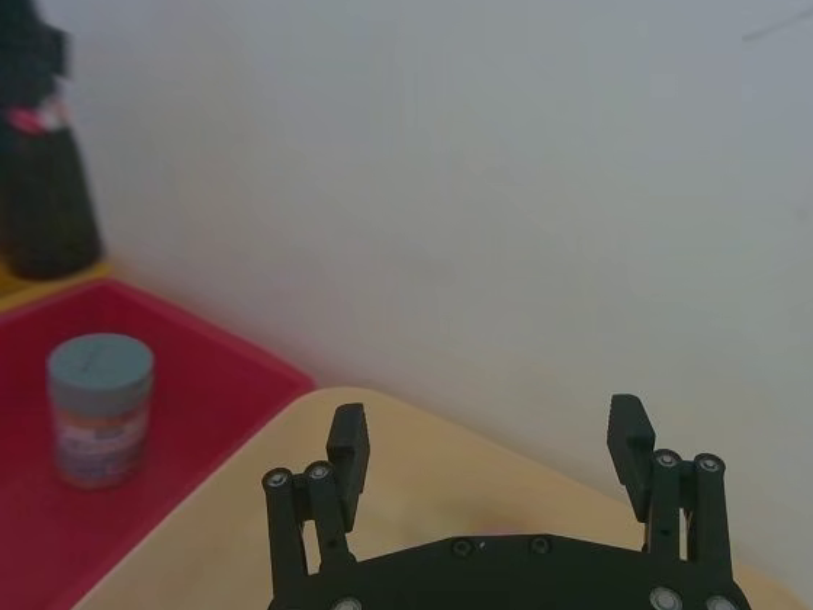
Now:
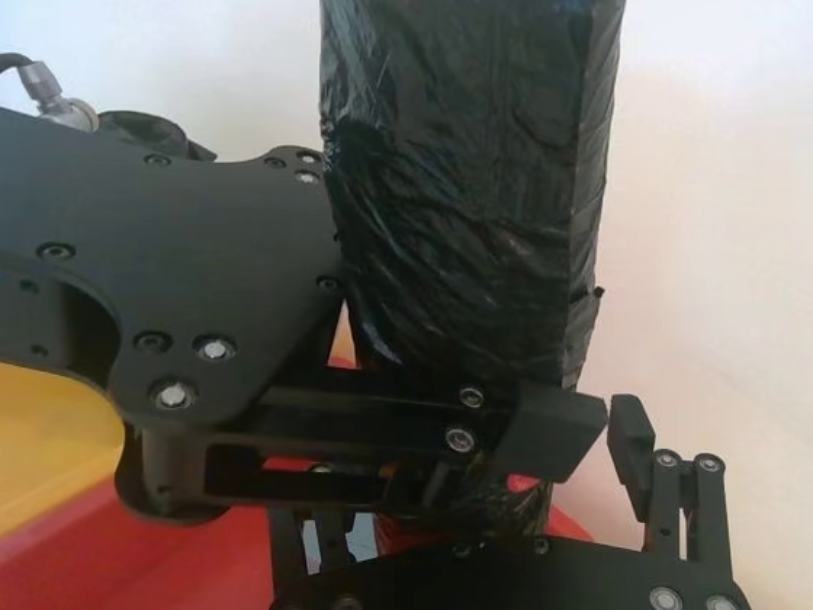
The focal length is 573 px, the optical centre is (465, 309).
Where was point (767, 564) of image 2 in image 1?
[434, 373]
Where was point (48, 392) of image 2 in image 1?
out of view
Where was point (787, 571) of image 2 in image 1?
[446, 375]
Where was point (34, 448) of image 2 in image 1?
out of view
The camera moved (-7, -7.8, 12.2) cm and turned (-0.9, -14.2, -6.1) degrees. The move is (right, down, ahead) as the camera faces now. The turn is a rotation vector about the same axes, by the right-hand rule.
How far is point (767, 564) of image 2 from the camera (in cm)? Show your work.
In image 1: (434, 373)
Lens distortion: small
Without the rotation = (434, 373) rotated by (0.9, 14.2, 6.1) degrees = (571, 369)
Parallax in x = 571 - 767 = -196 px
Pixels from centre = 571 - 465 = 106 px
Depth = (focal length × move right - pixels from centre × move ahead) / parallax = (573 × (-7) - 106 × 12.2) / (-196) = (-4011 - 1293.2) / (-196) = -5304.2 / (-196) = 27.1 cm
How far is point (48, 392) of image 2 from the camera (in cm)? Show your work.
In image 1: out of view, so can't triangulate
Depth ≈ 32.6 cm
